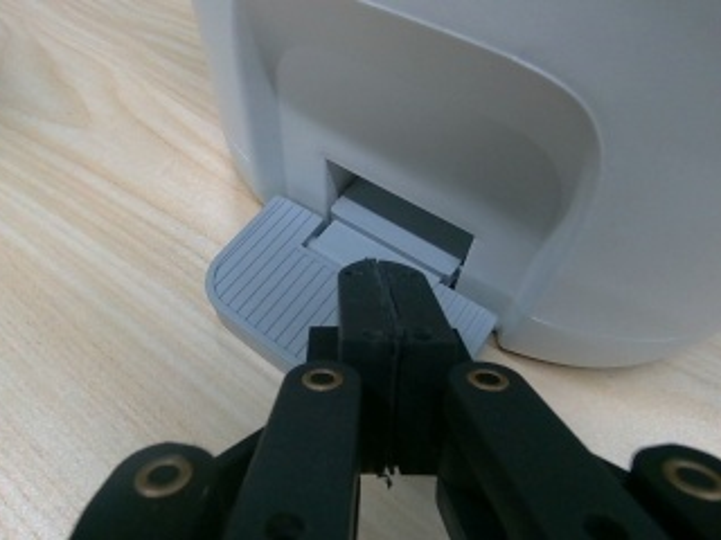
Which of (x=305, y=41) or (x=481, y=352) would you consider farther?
(x=481, y=352)

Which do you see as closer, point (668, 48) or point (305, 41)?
point (668, 48)

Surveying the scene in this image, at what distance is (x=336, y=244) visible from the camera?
0.425ft

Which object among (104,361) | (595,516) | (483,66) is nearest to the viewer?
(595,516)

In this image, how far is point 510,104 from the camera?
0.071 metres

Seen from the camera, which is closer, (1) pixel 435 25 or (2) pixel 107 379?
(1) pixel 435 25

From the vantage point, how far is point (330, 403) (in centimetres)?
6.3

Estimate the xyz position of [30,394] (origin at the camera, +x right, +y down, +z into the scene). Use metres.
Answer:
(-0.079, 0.030, 0.112)

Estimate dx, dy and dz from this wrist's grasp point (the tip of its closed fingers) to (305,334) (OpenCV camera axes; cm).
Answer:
(-1.6, 0.8, 0.1)

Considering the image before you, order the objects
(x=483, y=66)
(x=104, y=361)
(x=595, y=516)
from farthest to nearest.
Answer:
(x=104, y=361) → (x=483, y=66) → (x=595, y=516)

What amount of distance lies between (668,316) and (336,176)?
0.078 meters

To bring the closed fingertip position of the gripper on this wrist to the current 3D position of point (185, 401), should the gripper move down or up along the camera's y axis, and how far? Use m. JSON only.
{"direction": "down", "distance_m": 0.025}

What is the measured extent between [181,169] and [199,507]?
133 mm

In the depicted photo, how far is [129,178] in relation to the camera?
0.158 metres

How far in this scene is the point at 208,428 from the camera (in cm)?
11.0

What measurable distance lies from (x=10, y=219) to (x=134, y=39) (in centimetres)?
11.0

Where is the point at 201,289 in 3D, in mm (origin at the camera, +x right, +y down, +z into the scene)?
(-44, 5, 133)

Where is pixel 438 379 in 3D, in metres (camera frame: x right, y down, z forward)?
(0.012, 0.017, 0.075)

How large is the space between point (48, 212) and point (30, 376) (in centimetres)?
5.7

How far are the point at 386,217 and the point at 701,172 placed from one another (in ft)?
0.245

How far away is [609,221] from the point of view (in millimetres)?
78

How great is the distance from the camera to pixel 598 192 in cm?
7.4

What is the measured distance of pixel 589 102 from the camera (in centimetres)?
6.4

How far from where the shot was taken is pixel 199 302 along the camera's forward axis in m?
0.130

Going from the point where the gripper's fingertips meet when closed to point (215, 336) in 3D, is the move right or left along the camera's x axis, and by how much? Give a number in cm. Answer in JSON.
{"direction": "left", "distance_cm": 4.0}

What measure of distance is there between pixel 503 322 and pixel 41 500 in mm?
109

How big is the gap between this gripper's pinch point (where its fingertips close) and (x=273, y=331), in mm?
25
